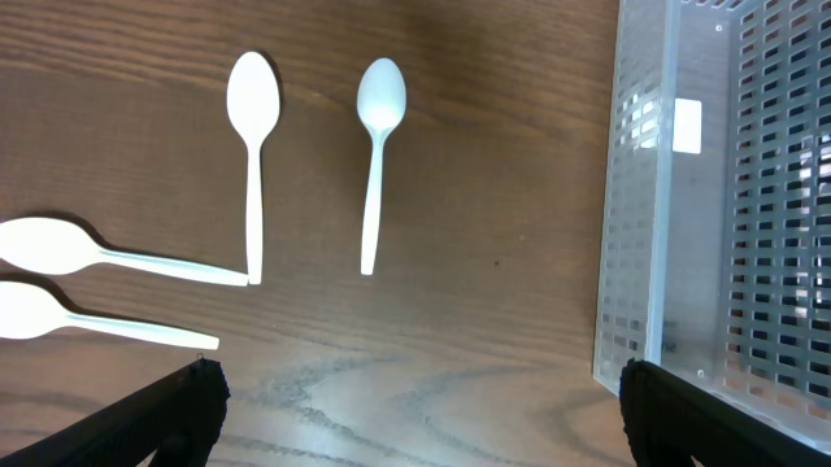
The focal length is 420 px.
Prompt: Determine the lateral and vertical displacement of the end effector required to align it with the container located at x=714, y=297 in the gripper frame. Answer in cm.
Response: 24.2 right and 12.5 down

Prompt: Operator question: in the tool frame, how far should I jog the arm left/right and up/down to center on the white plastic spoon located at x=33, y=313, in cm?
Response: 26.7 left and 10.4 down

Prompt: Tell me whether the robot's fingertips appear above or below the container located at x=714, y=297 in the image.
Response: below

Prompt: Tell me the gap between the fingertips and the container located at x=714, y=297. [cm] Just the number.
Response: 34.7

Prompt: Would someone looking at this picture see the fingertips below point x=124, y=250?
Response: yes

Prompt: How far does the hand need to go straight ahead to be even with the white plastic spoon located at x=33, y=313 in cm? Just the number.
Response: 16.4

